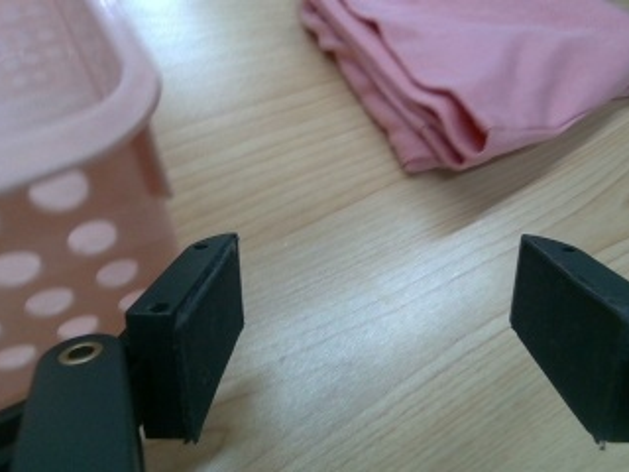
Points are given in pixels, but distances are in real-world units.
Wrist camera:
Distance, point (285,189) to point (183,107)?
roughly 7.1 centimeters
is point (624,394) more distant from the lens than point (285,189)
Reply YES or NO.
NO
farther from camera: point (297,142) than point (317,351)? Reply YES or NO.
YES
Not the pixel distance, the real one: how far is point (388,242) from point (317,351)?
roughly 5.0 centimeters
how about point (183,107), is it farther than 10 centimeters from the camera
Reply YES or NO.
YES
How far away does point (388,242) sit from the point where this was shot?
roughly 16.0 centimeters
